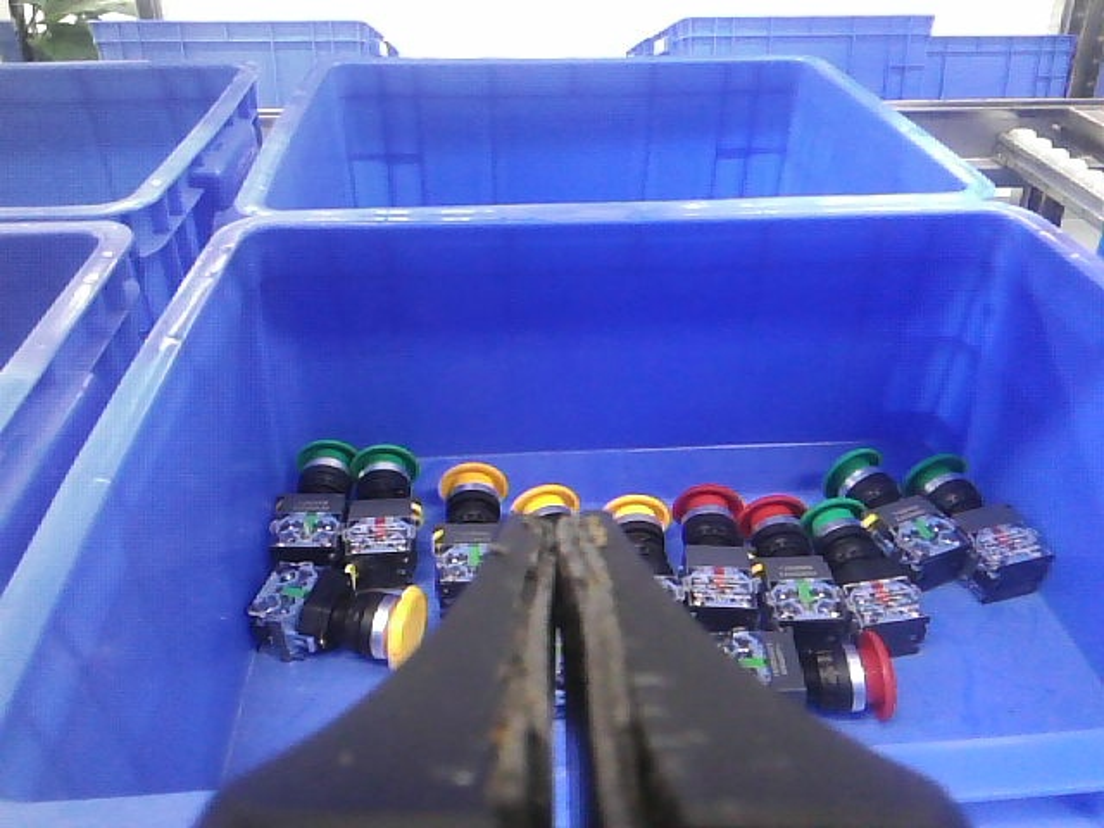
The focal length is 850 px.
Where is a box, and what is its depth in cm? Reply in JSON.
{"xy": [752, 137], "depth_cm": 72.9}
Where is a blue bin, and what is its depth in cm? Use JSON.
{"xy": [611, 352], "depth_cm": 48.5}
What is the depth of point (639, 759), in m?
0.064
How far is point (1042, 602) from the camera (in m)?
0.436
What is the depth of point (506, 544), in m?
0.107
